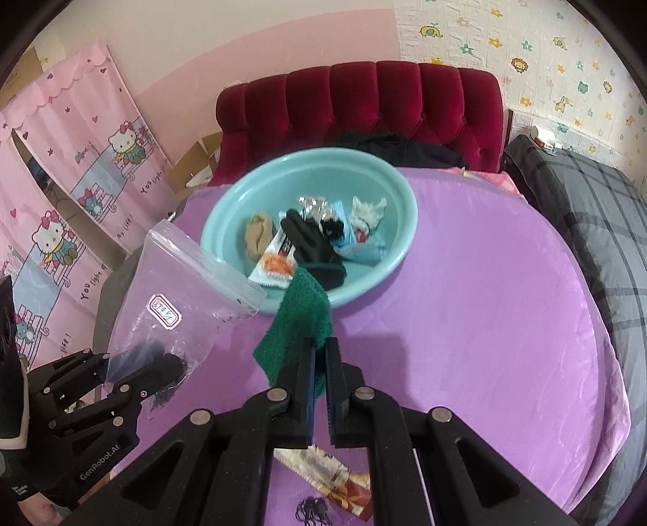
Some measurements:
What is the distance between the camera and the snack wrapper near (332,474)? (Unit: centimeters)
18.6 centimeters
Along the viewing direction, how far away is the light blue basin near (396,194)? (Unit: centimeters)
28.5 centimeters
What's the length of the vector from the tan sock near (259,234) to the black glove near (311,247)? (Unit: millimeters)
76 millimeters
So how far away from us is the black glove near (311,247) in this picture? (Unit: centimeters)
31.3 centimeters
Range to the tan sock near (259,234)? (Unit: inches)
12.9 inches
